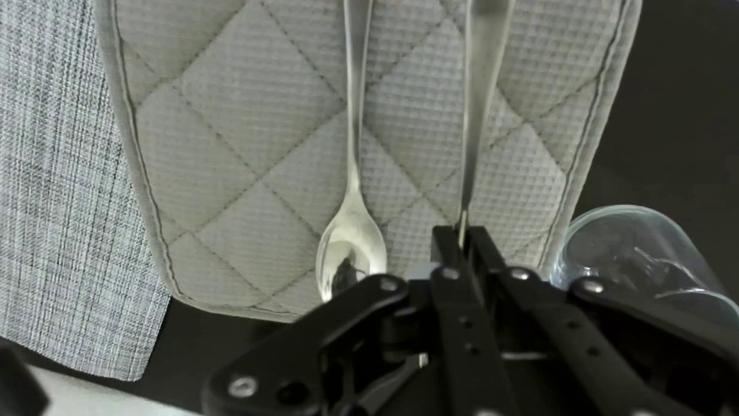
> How far off is the spot at (192, 152) from whoever took this picture? Roughly is fine. Reply in plain English.
It's roughly 196 mm from the lens.
> Do you think the spot at (20, 397) or the spot at (55, 236) is closer to the camera? Reply in plain English.
The spot at (55, 236) sits closer.
> The spot at (20, 397) to the spot at (715, 219), how far? Roughly is fine. Reply in plain English.
That's roughly 636 mm.
> What's the distance to the spot at (715, 219) from the camera position? Roughly is fine. Reply in plain English.
Roughly 321 mm from the viewpoint.
> distance camera the spot at (159, 197)
Roughly is fine. Reply in plain English.
It's about 210 mm away.
> Does the spot at (706, 101) fall at a range of less than 500 mm from the camera? (yes/no)
Yes
> How far from the camera would you say the spot at (349, 357) is? Roughly is fine. Reply in plain English.
About 103 mm from the camera.
